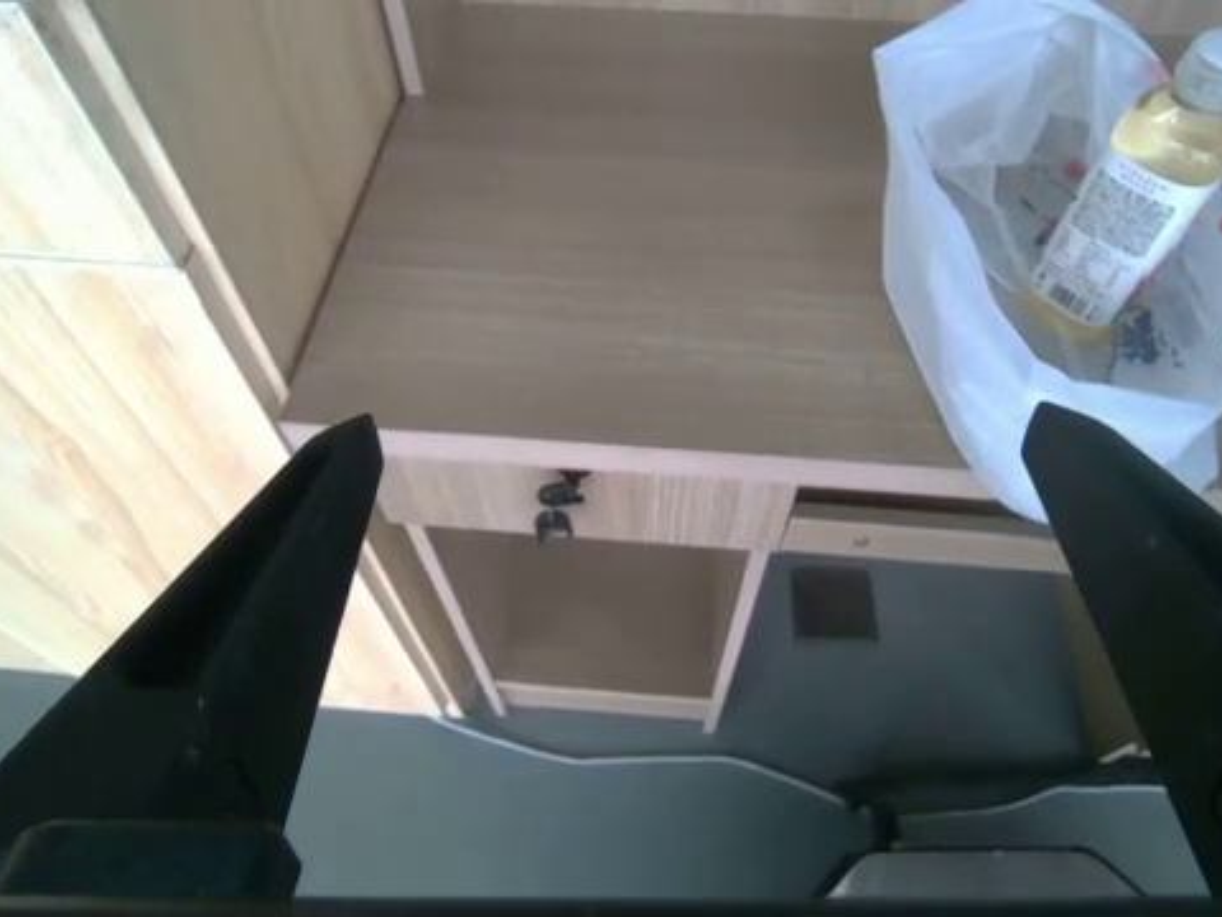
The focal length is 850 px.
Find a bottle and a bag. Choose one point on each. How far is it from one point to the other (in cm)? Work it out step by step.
Bottle: pixel (1185, 136), depth ~ 43.2 cm
Bag: pixel (1014, 77), depth ~ 57.5 cm
Gap in the image plane ~ 10.0 cm
Depth gap = 57.5 - 43.2 = 14.3 cm
Distance = sqrt(gap in the image plane**2 + depth gap**2) = sqrt(10.0**2 + 14.3**2) = 17.4 cm
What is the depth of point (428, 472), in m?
0.561
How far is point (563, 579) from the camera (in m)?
1.105
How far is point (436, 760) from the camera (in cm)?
110.2
